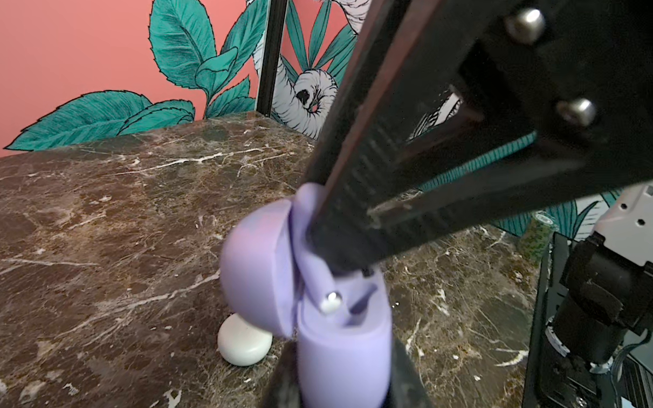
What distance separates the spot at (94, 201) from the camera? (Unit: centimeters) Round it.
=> 50cm.
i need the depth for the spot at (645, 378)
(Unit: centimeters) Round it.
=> 44cm.
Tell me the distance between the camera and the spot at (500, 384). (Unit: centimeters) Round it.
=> 40cm.
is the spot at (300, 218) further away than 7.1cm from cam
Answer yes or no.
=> Yes.
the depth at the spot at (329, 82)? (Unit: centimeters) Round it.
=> 89cm.
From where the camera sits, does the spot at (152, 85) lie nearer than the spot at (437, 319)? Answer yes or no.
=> No.
